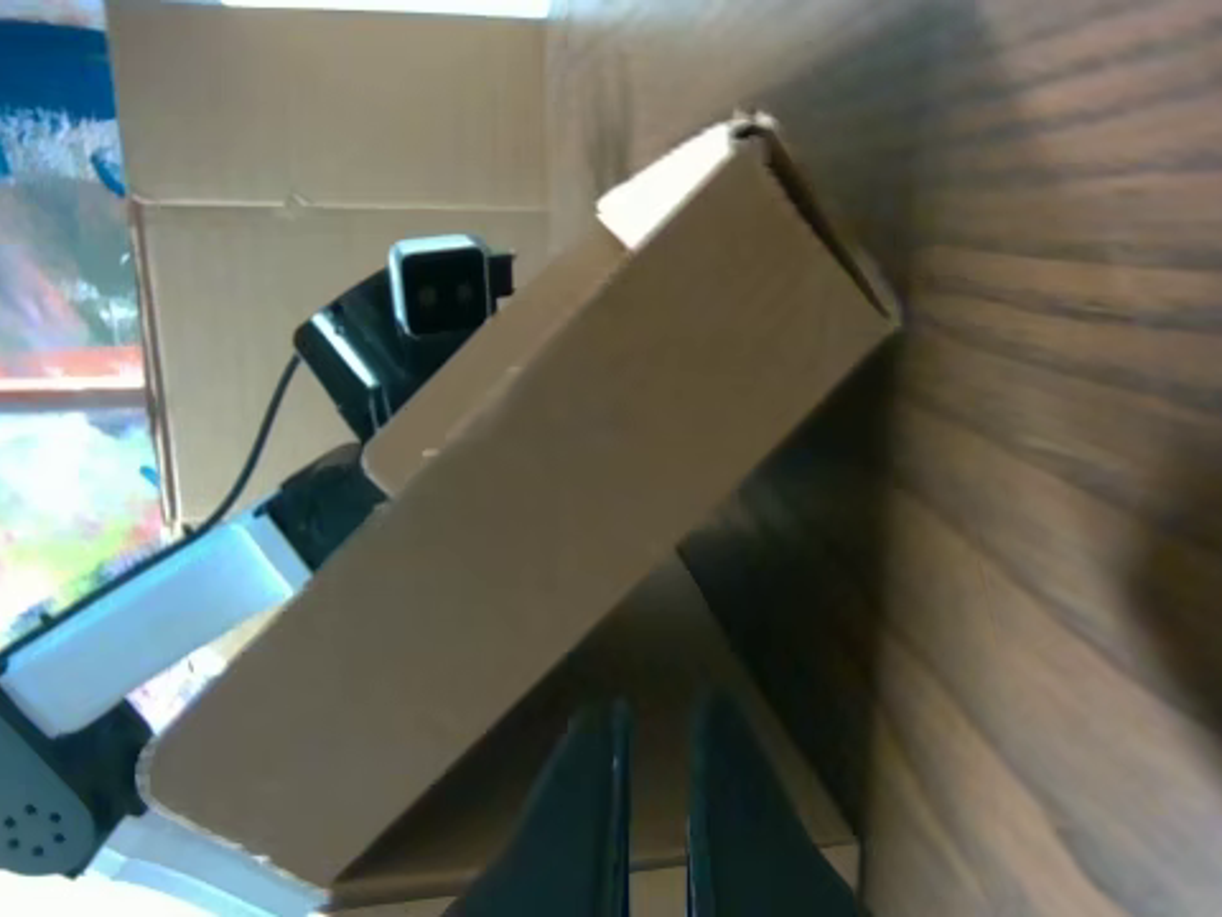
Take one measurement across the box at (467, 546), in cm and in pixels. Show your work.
Physical size ≈ 13.1 cm
Edges: (191, 823), (812, 201)
Apparent size = √((812 - 191)² + (823 - 201)²) = 879 px
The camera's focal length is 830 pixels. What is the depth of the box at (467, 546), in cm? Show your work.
Depth = focal length × physical size / apparent size = 830 × 13.1 / 879 = 12.4 cm
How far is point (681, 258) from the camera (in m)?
0.119
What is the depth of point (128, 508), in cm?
102.7
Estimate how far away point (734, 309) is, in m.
0.123
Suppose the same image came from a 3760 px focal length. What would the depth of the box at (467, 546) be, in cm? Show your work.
Depth = focal length × physical size / apparent size = 3760 × 13.1 / 879 = 56.0 cm
